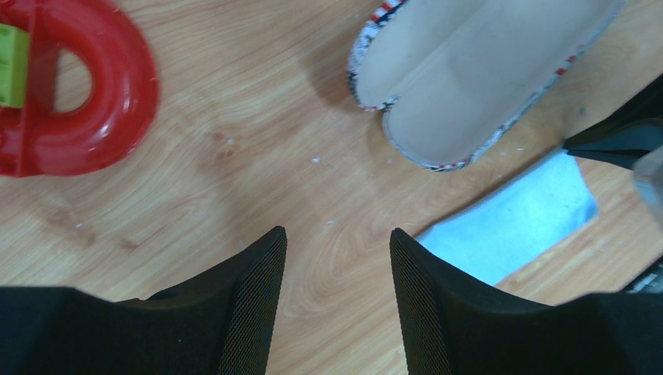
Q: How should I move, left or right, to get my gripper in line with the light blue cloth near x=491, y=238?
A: Right
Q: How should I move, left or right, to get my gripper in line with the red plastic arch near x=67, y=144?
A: Left
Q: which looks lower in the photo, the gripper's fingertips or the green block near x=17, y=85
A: The gripper's fingertips
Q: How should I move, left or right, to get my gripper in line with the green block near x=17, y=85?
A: Left
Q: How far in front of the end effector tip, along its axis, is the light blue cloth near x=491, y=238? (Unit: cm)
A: 5.0 centimetres
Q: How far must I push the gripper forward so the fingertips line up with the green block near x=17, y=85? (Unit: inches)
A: 1.6 inches
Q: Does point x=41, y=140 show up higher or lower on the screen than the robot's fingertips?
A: Higher
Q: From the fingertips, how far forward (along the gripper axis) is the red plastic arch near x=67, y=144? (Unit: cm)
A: 3.7 centimetres
